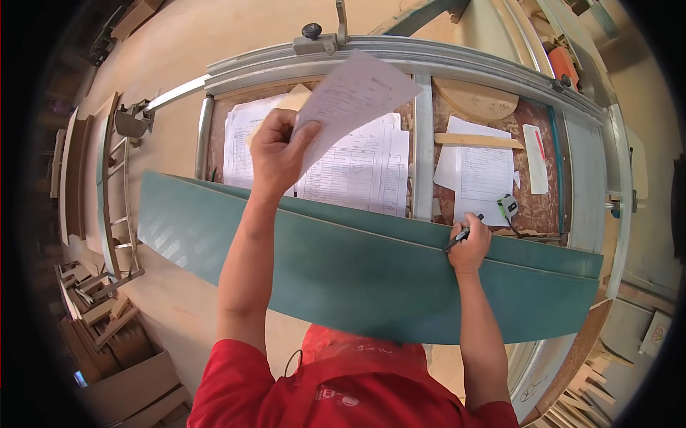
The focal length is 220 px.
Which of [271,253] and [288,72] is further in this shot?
[288,72]

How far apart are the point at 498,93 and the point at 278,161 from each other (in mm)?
670

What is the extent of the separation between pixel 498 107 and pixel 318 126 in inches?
22.61

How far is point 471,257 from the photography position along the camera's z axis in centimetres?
43.6

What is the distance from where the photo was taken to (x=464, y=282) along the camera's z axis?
0.435m

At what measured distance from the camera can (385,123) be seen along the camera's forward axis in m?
0.551

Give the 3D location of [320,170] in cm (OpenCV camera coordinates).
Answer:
(-9.1, -10.1, 56.1)

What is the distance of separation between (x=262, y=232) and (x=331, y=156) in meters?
0.307

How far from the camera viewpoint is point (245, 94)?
1.781 ft

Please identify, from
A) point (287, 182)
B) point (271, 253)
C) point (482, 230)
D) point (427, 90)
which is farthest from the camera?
point (427, 90)

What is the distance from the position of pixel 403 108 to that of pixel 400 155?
138 mm

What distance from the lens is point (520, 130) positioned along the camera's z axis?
54.4cm

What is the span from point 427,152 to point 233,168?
0.542 metres

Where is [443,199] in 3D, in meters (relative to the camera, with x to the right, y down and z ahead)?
(0.235, -0.025, 0.556)

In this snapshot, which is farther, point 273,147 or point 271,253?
point 271,253

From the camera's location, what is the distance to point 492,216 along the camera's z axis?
21.89 inches

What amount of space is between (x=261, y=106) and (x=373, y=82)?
427 millimetres

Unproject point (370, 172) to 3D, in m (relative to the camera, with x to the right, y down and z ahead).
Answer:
(0.038, -0.093, 0.555)

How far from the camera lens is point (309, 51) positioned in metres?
0.439

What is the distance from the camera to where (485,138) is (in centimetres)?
53.8

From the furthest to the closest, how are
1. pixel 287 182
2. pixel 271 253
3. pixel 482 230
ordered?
pixel 482 230
pixel 271 253
pixel 287 182

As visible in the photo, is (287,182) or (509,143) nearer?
(287,182)

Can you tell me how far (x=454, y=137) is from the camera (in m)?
0.527
